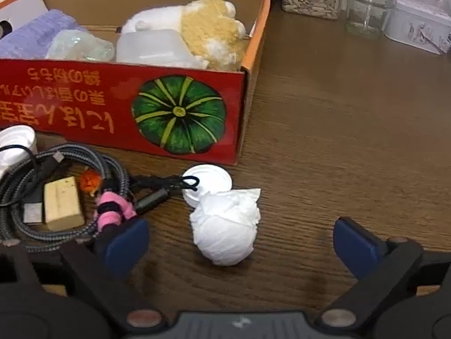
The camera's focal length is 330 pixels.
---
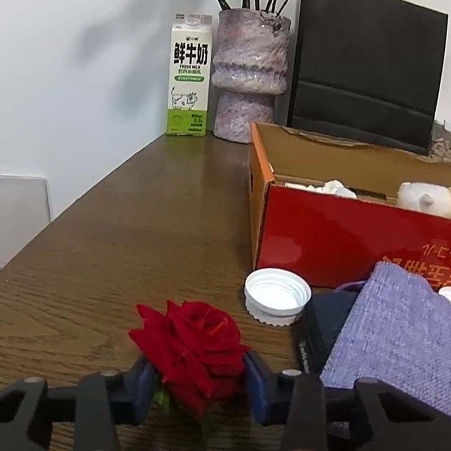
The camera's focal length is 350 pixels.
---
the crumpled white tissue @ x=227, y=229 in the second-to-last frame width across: 1.4in
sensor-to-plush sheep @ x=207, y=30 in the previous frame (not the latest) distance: 11.1in
